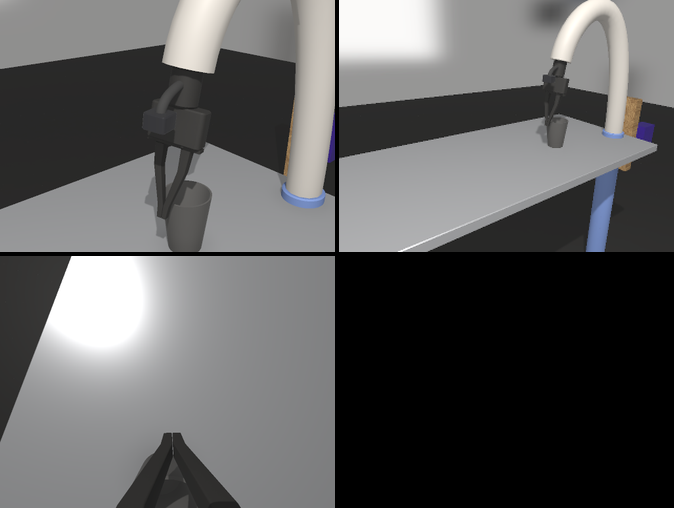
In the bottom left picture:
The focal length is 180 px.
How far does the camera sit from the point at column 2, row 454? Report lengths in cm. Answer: About 24.1 centimeters.
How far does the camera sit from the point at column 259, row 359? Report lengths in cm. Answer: About 27.4 centimeters.
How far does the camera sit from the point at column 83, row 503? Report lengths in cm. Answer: About 24.4 centimeters.
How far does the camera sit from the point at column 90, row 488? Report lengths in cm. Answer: About 24.6 centimeters.
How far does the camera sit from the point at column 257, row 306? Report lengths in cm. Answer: About 28.0 centimeters.
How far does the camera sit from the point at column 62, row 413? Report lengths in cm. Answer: About 25.0 centimeters.
